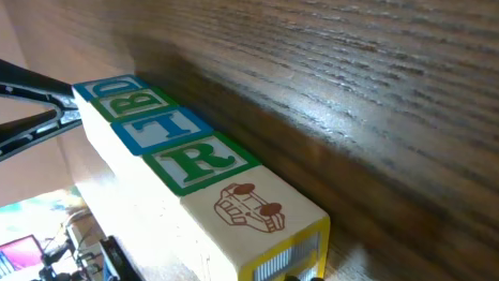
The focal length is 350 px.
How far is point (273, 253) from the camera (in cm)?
8.4
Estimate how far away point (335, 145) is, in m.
0.086
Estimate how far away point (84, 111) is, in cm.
15.9
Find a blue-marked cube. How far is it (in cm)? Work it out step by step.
Pixel: (170, 126)
Endpoints: (122, 140), (199, 120)
Apparent size = √((199 - 122)² + (140 - 120)²) = 80 px
Actual size ≈ 2.9 cm
Depth = focal length × actual size / apparent size = 350 × 2.9 / 80 = 12.7 cm
